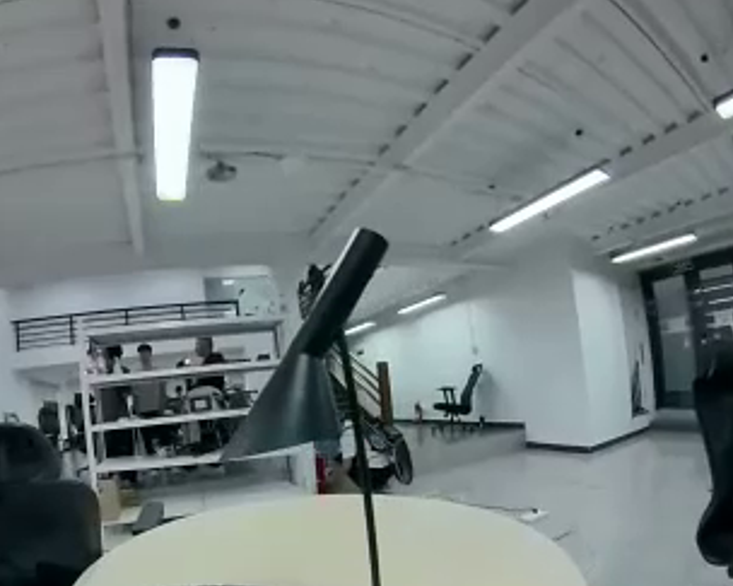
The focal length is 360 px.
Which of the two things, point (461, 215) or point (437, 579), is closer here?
point (437, 579)

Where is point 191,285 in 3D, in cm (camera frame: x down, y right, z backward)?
(-31.3, -384.7, -781.1)

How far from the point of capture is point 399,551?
0.70m

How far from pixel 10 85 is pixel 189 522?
2354mm

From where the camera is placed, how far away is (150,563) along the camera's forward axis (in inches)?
21.98

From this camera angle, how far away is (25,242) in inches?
102.59

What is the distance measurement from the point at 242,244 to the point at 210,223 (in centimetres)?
50.5

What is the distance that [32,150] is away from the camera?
180.2 centimetres

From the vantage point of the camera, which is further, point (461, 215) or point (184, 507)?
point (461, 215)

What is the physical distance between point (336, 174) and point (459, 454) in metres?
3.91

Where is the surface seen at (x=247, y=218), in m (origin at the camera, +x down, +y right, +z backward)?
(-0.795, -1.151, -3.697)

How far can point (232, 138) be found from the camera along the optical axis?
2.55 m

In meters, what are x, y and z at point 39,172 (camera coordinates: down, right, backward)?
(-1.056, -2.173, -2.003)

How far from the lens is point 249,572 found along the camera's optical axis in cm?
56.9

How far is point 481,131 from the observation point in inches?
122.70

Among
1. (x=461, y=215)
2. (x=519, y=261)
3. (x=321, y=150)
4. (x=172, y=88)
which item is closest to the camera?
(x=172, y=88)

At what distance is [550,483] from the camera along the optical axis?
11.927ft

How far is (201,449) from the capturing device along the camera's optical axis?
3.12m

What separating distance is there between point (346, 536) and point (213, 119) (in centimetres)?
250.2

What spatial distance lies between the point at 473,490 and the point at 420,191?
2.99m

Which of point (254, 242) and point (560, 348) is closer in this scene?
point (254, 242)

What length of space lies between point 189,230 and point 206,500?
278.2 cm

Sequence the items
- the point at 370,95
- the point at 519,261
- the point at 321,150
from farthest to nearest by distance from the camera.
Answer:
the point at 519,261
the point at 321,150
the point at 370,95
